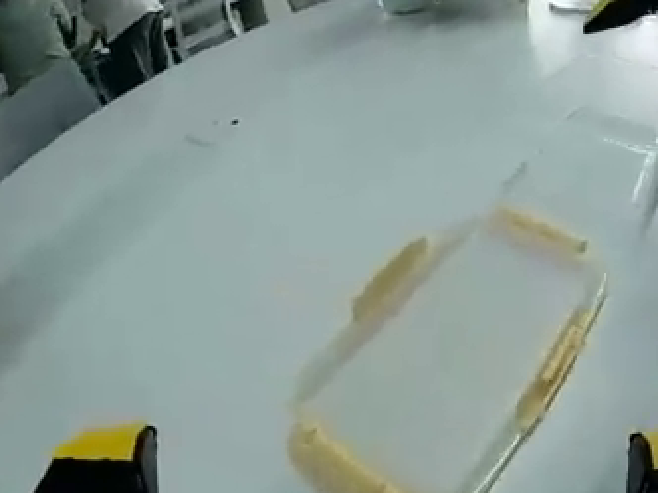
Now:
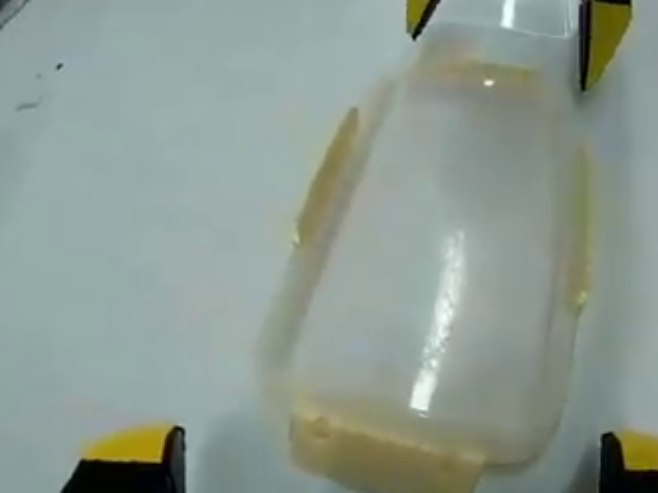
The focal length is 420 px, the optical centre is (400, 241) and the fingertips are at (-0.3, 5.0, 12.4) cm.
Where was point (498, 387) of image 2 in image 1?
[445, 459]
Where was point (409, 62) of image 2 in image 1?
[493, 209]
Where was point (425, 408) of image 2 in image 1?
[387, 453]
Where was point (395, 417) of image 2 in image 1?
[364, 451]
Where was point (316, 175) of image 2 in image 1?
[378, 273]
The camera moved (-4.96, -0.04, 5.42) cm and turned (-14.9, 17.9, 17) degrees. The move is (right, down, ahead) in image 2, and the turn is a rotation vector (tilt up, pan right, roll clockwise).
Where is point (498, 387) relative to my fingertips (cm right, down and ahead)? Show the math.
In image 1: (445, 459)
Lens distortion: large, but it mostly cancels out here
With the camera's turn undone = (445, 459) rotated by (14.9, -17.9, -17) degrees = (357, 333)
Disparity in x = 357 - 498 = -141 px
Pixels from centre = 357 - 400 = -43 px
Depth = (focal length * move right - pixels from centre * move ahead) / disparity = (420 * (-4.96) - (-43) * 5.42) / (-141) = (-2083.2 - (-233.06)) / (-141) = -1850.14 / (-141) = 13.1 cm
Right of the camera ~ 3.3 cm
Down from the camera ~ 4.8 cm
From the fingertips = (right, down, depth) - fingertips = (3.3, 4.8, 13.1) - (-0.3, 5.0, 12.4) = (3.6, -0.2, 0.7) cm
Between the fingers? maybe
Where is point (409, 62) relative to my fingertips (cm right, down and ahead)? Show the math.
In image 1: (493, 209)
Lens distortion: small
With the camera's turn undone = (493, 209) rotated by (14.9, -17.9, -17) degrees = (332, 89)
Disparity in x = 332 - 409 = -77 px
Pixels from centre = 332 - 400 = -68 px
Depth = (focal length * move right - pixels from centre * move ahead) / disparity = (420 * (-4.96) - (-68) * 5.42) / (-77) = (-2083.2 - (-368.56)) / (-77) = -1714.64 / (-77) = 22.3 cm
Right of the camera ~ 0.5 cm
Down from the camera ~ -10.1 cm
From the fingertips = (right, down, depth) - fingertips = (0.5, -10.1, 22.3) - (-0.3, 5.0, 12.4) = (0.8, -15.1, 9.9) cm
Between the fingers? no
